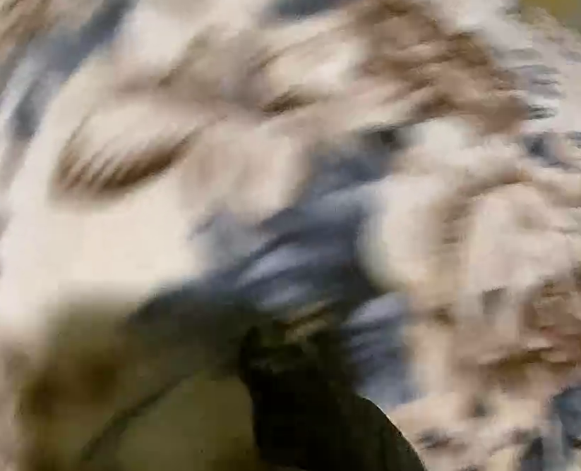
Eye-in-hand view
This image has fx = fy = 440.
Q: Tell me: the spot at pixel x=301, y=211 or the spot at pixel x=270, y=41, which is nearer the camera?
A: That would be the spot at pixel x=301, y=211.
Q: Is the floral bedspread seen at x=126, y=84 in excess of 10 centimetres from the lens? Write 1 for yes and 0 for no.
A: 1
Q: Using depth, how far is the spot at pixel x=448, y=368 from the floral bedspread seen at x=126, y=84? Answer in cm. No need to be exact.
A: The distance is about 21 centimetres.
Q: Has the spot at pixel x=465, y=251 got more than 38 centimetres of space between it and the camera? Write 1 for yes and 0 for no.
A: 0
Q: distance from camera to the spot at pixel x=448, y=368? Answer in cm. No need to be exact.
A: Somewhere near 19 centimetres.
